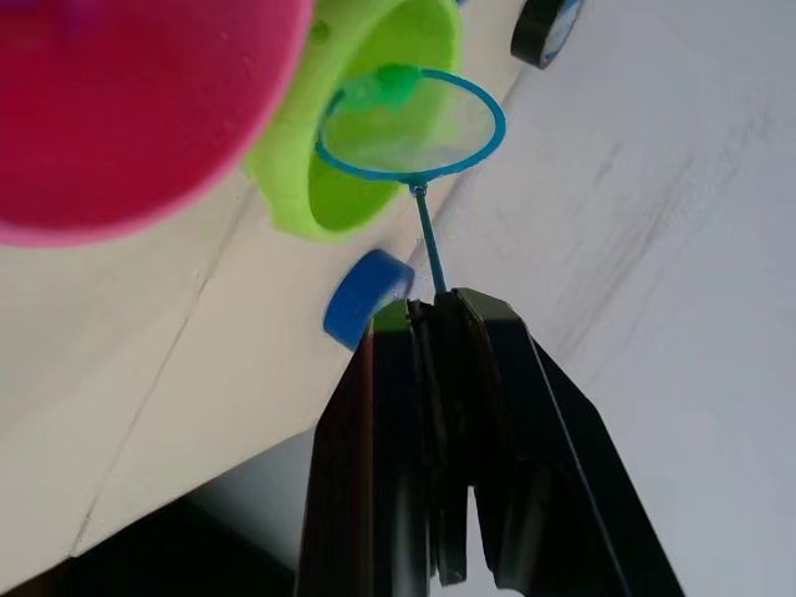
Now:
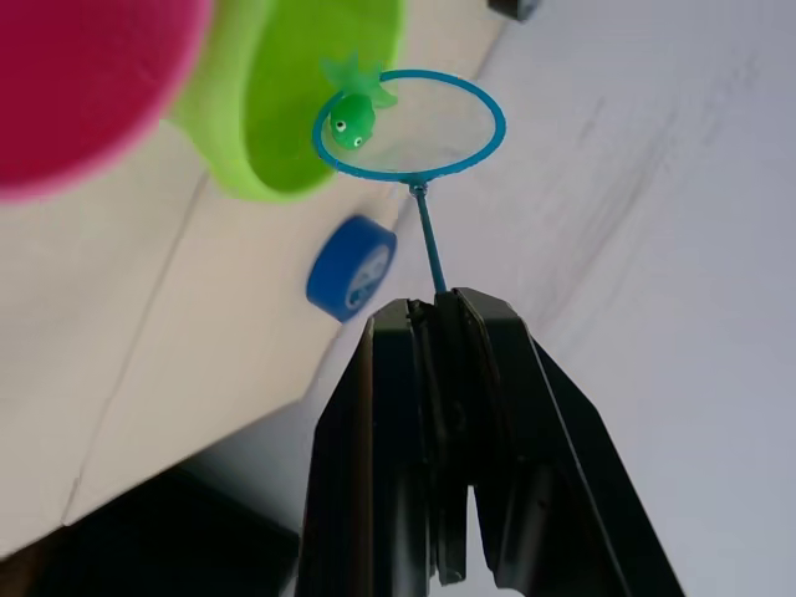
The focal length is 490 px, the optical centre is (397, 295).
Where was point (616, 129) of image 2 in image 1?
[632, 173]
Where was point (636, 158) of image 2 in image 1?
[651, 202]
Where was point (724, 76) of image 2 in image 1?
[738, 125]
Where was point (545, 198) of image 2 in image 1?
[561, 238]
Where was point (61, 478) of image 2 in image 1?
[74, 508]
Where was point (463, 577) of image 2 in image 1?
on the gripper
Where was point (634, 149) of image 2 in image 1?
[650, 193]
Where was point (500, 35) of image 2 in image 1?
[519, 79]
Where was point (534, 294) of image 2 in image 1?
[548, 332]
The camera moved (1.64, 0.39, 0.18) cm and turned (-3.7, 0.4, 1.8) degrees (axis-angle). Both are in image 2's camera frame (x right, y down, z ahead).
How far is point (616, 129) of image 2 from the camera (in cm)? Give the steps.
Match in image 1: (632, 173)
Lens distortion: small
Corrected for the turn = (632, 173) rotated by (3.7, -0.4, -1.8) degrees = (628, 132)
Shift in x = 628 - 616 = 12 px
Pixels from centre = 628 - 397 = 231 px
Depth = (focal length * move right - pixels from centre * move ahead) / shift = (490 * 1.64 - 231 * 0.18) / 12 = (803.6 - 41.58) / 12 = 762.02 / 12 = 63.5 cm
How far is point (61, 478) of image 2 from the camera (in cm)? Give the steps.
Match in image 1: (74, 508)
Lens distortion: small
Corrected for the turn = (74, 508) rotated by (3.7, -0.4, -1.8) degrees = (84, 482)
Shift in x = 84 - 61 = 23 px
Pixels from centre = 84 - 397 = -313 px
Depth = (focal length * move right - pixels from centre * move ahead) / shift = (490 * 1.64 - (-313) * 0.18) / 23 = (803.6 - (-56.34)) / 23 = 859.94 / 23 = 37.4 cm
